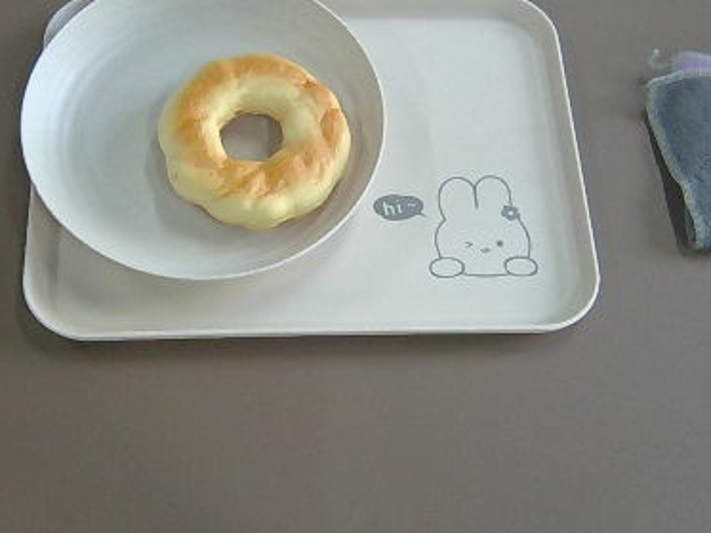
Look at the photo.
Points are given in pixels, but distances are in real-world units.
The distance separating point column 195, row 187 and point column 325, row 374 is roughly twelve centimetres.
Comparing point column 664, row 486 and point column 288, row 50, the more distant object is point column 288, row 50.
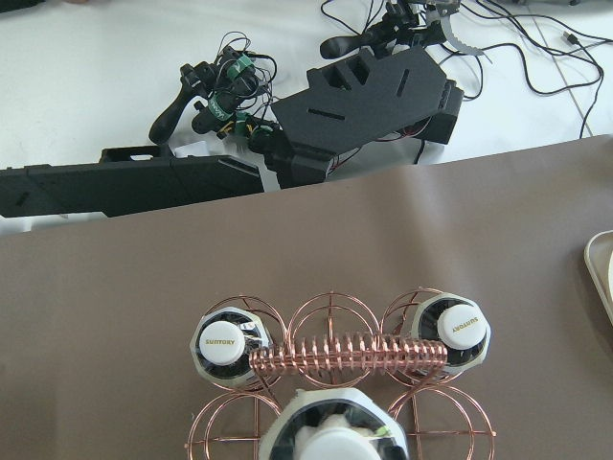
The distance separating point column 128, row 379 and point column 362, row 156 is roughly forty-seven centimetres.
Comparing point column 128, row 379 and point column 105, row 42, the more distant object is point column 105, row 42.
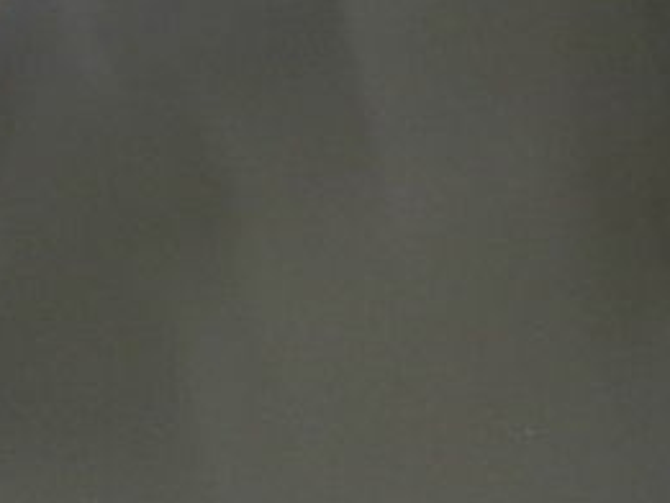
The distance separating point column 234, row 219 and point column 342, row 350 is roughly six centimetres.
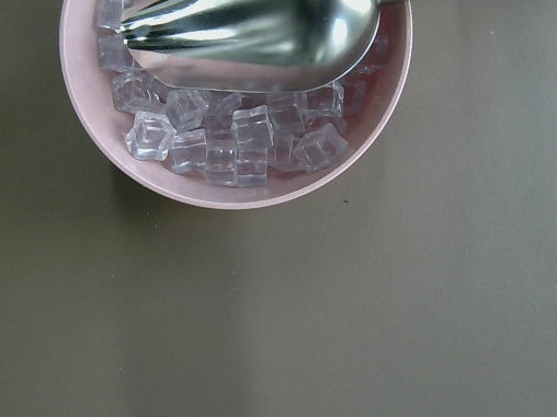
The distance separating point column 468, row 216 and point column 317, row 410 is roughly eighteen centimetres.
